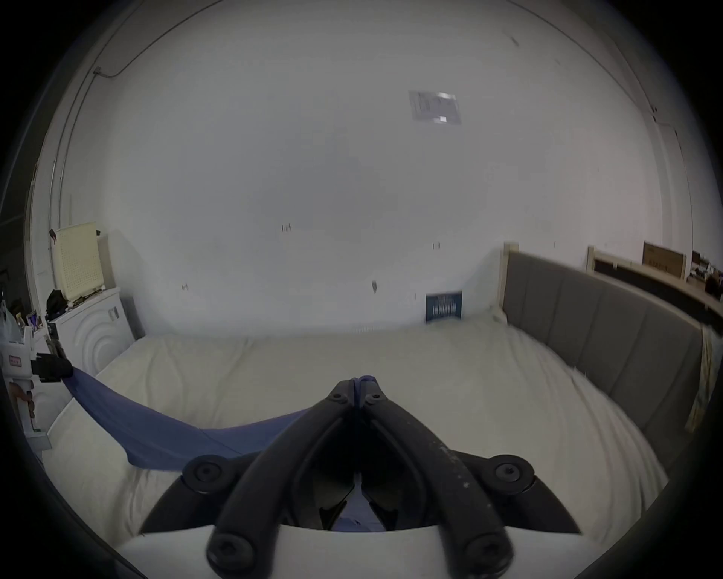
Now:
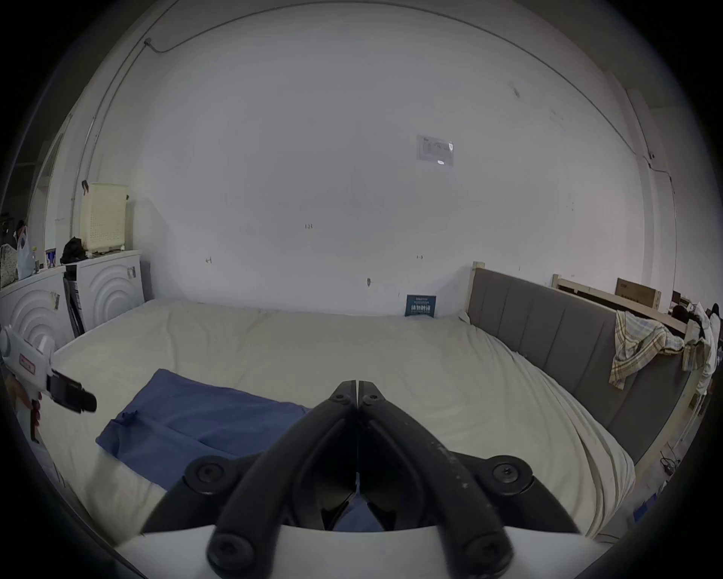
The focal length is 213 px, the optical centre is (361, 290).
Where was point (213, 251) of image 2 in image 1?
[188, 276]
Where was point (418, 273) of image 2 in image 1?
[437, 266]
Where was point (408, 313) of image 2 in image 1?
[429, 318]
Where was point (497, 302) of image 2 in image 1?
[544, 299]
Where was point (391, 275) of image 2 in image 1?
[402, 274]
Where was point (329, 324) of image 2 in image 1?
[329, 352]
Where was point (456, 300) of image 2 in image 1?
[486, 294]
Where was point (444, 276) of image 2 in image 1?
[469, 265]
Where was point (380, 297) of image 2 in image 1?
[391, 304]
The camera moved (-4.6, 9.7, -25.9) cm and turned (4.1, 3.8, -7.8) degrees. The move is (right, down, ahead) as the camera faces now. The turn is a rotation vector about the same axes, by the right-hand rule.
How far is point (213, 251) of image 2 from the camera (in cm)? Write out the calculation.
Same point in image 1: (188, 276)
Lens distortion: too large to triangulate
Estimated depth ≈ 106.5 cm
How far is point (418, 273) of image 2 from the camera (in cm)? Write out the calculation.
Same point in image 1: (437, 266)
Lens distortion: small
Corrected for the turn = (437, 266) rotated by (-4.1, -3.8, 7.8) degrees = (423, 291)
Parallax in y = 291 - 273 = 18 px
Pixels from centre = 291 - 290 = 1 px
Depth = (focal length * move down - pixels from centre * move ahead) / parallax = (213 * 9.7 - 1 * (-25.9)) / 18 = (2066.1 - (-25.9)) / 18 = 2092 / 18 = 116.2 cm
